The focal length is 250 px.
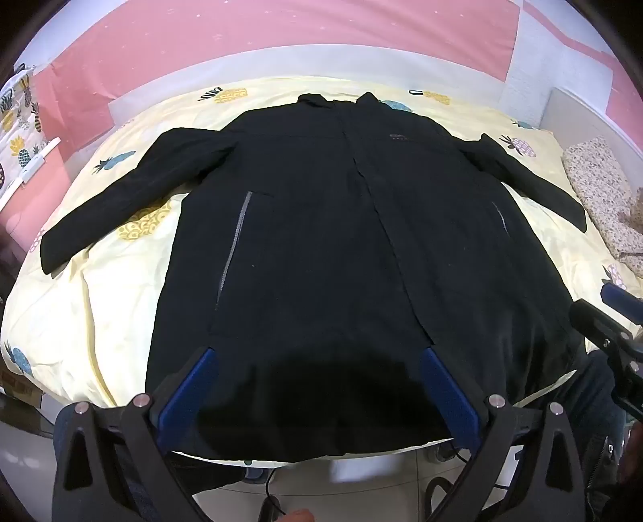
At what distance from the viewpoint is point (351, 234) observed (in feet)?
0.82

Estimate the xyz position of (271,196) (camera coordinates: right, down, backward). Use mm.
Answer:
(-56, -95, -284)

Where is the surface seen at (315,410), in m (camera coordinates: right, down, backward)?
(-0.002, 0.089, -0.148)

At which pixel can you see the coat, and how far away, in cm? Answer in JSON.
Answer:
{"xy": [322, 225], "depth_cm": 25.8}

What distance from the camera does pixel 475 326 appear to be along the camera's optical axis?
17.9 centimetres

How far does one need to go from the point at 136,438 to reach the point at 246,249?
0.683ft

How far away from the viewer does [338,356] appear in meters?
0.17

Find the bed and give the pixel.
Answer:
(101, 321)

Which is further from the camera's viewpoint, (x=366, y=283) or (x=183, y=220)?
(x=183, y=220)

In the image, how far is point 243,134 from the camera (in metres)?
0.38

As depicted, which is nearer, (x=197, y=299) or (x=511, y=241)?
(x=197, y=299)

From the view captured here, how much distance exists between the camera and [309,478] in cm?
44.3

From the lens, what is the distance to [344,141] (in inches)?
15.09

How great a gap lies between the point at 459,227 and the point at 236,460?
317mm

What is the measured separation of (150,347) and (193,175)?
0.27m

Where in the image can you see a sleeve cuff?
(48,251)

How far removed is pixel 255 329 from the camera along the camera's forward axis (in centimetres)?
19.2

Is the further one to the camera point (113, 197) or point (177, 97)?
point (177, 97)

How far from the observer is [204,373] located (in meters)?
0.09

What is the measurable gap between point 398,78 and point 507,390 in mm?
996
